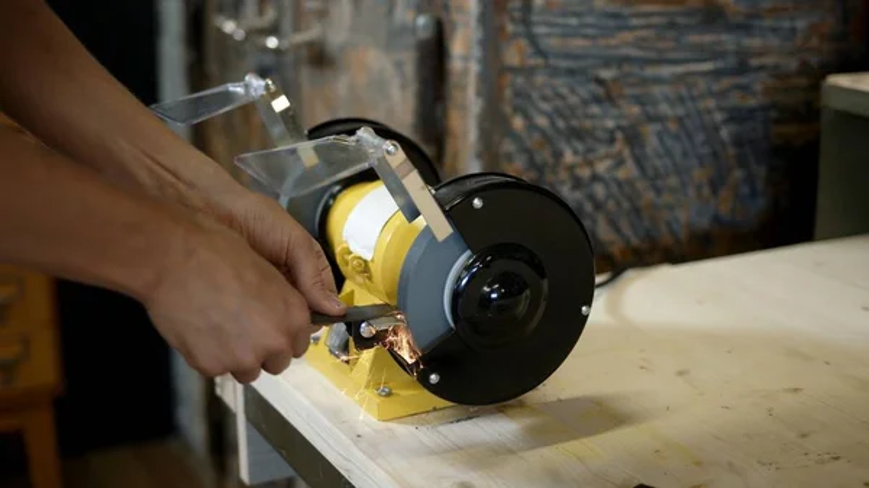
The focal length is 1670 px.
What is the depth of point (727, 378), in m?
1.35
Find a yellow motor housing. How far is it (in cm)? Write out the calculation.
Pixel: (370, 288)
Endpoints: (361, 184), (378, 419)
Size in the image = sqrt((378 - 361)^2 + (419 - 184)^2) = 236 px
Physical size: about 18.2 cm
Depth = focal length * physical size / size in the image = 1670 * 18.2 / 236 = 128.8 cm
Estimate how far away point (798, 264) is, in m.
1.61
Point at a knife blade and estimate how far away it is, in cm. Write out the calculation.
Pixel: (354, 314)
Endpoints: (312, 320), (394, 309)
Size in the image = sqrt((394 - 312)^2 + (320 - 309)^2) = 83 px
Physical size: about 6.1 cm
Depth = focal length * physical size / size in the image = 1670 * 6.1 / 83 = 122.7 cm
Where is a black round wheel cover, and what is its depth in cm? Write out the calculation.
Pixel: (562, 275)
Endpoints: (493, 403), (530, 186)
Size in the image = sqrt((530 - 493)^2 + (403 - 186)^2) = 220 px
Physical size: about 16.5 cm
Depth = focal length * physical size / size in the image = 1670 * 16.5 / 220 = 125.2 cm
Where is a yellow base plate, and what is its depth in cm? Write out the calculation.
Pixel: (374, 381)
Endpoints: (309, 351), (451, 406)
Size in the image = sqrt((451 - 309)^2 + (406 - 351)^2) = 152 px
Physical size: about 11.8 cm
Depth = focal length * physical size / size in the image = 1670 * 11.8 / 152 = 129.6 cm
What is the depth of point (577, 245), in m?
1.27
